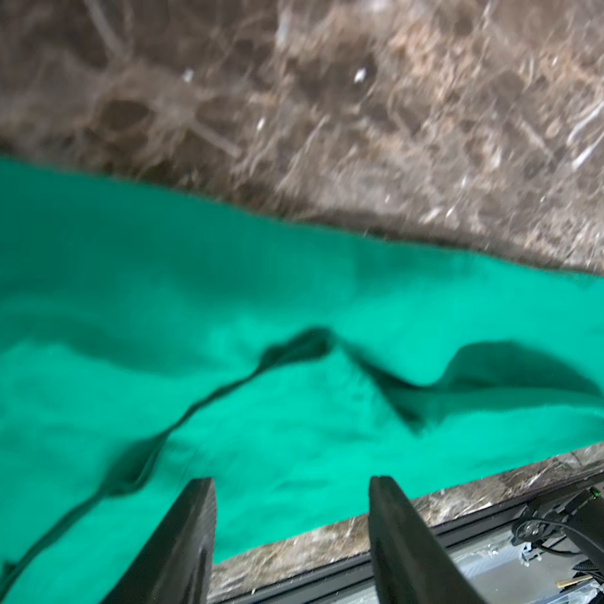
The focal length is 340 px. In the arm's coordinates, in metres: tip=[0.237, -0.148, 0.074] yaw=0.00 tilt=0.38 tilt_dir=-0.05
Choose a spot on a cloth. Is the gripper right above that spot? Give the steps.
Cloth: pixel (77, 343)
Going straight down, the gripper lands at: (246, 386)
Gap right in the picture ~ -0.052 m
Gap up in the picture ~ 0.028 m
Picture right, in the arm's axes = (cos(yaw), sin(yaw)) = (cos(0.00), sin(0.00)) = (1.000, 0.000)
Picture up, in the arm's axes = (-sin(yaw), cos(yaw)) = (0.000, 1.000)
Move = gap right * picture right + gap up * picture up = -0.052 * (1.000, 0.000) + 0.028 * (0.000, 1.000) = (-0.052, 0.028) m
New position = tip + move = (0.237, -0.148) + (-0.052, 0.028) = (0.185, -0.120) m
Distance to move = sqrt((-0.052)**2 + 0.028**2) = 0.059 m
Lined up (within 0.02 m)? 0.059 >= 0.02, so no
